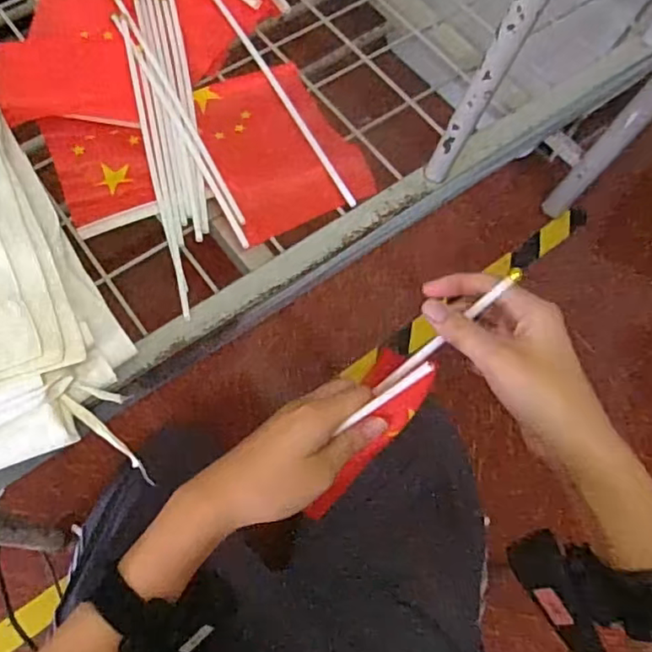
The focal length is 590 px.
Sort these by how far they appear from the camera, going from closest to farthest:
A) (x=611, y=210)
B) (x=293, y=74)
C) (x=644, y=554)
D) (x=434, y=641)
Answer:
(x=644, y=554)
(x=434, y=641)
(x=293, y=74)
(x=611, y=210)

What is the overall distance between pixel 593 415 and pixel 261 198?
0.942 ft

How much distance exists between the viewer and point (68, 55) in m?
0.512

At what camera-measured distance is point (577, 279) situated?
1097 mm

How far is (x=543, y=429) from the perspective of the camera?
1.132 ft

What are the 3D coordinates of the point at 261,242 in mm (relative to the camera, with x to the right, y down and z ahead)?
(-57, -69, 482)

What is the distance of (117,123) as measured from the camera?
1.640 ft

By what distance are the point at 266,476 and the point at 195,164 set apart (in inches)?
10.81

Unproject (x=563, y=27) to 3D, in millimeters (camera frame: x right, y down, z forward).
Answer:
(354, -462, 983)

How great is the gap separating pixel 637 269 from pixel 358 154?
0.678 m

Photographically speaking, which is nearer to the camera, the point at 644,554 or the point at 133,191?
the point at 644,554

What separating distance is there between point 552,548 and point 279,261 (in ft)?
0.890

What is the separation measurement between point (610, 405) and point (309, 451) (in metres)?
0.862

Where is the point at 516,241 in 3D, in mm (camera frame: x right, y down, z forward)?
(329, -152, 1128)

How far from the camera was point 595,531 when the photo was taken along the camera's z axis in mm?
352

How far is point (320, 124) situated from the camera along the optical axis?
534mm

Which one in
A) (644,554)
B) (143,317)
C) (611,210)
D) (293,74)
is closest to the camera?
(644,554)

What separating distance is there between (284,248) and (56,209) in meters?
0.189

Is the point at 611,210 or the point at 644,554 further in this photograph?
the point at 611,210

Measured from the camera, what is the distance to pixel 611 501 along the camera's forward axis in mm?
337

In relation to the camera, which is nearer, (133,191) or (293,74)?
(133,191)

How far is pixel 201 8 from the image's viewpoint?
0.570 m

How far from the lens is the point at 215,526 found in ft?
1.082
